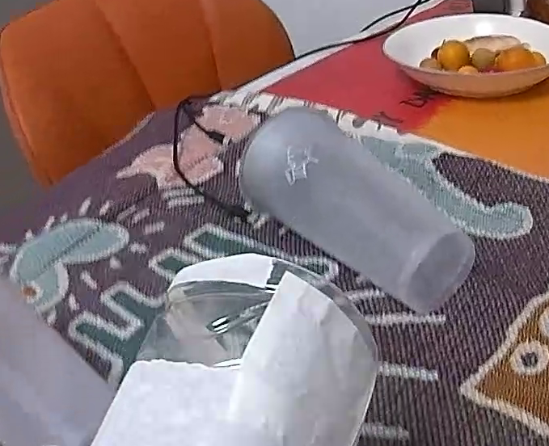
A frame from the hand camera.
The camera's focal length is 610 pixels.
Locate an orange padded chair with one point.
x=137, y=44
Distance between the spot at pixel x=97, y=118 and the spot at pixel x=417, y=284 please
Answer in millimeters.
Roughly 636 mm.
